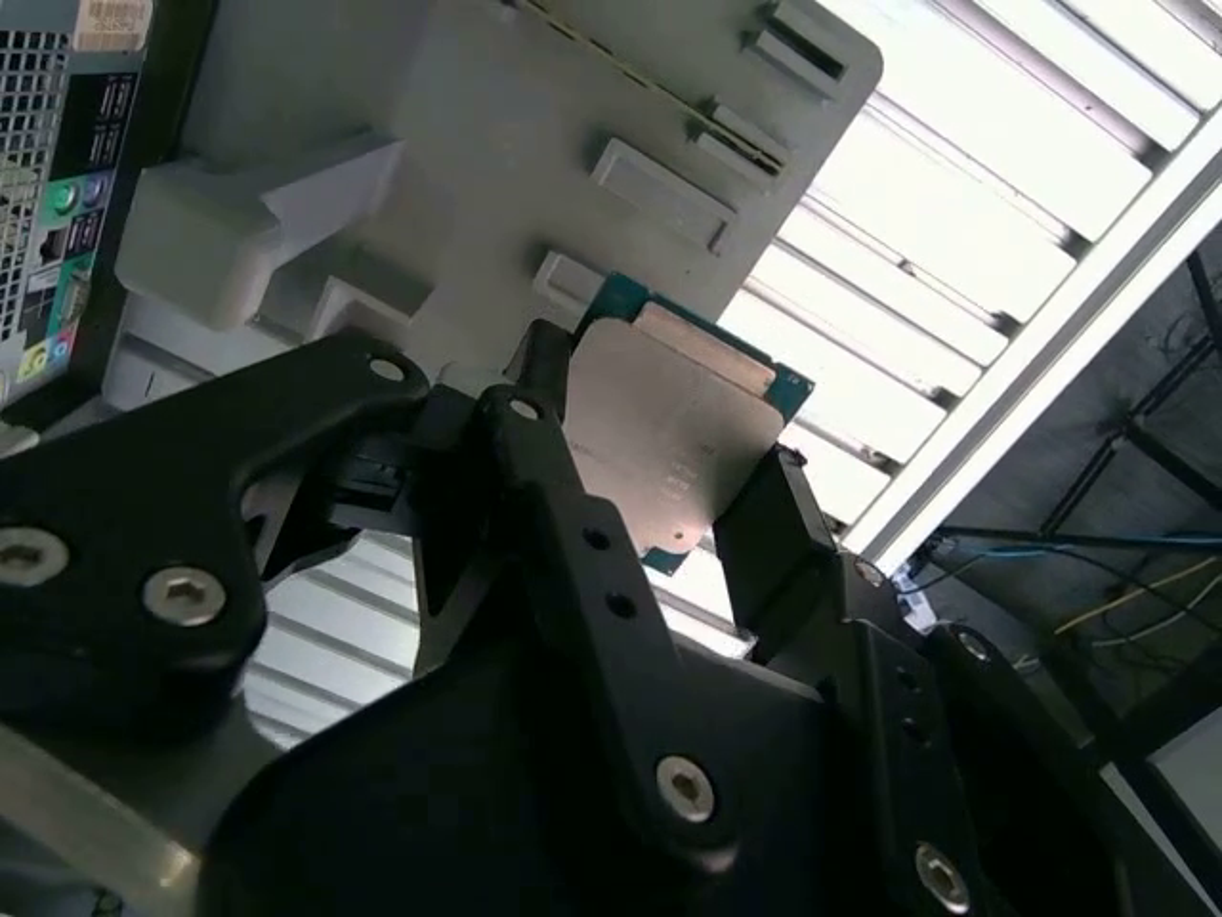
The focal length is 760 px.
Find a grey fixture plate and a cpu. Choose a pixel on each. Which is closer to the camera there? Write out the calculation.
Grey fixture plate: pixel (478, 115), depth ≈ 27.9 cm
Cpu: pixel (678, 432), depth ≈ 14.3 cm
Comparison: 14.3 < 27.9
Closer to the camera: cpu
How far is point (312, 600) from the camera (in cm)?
39.7
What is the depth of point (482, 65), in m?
0.27
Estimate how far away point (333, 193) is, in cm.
23.5
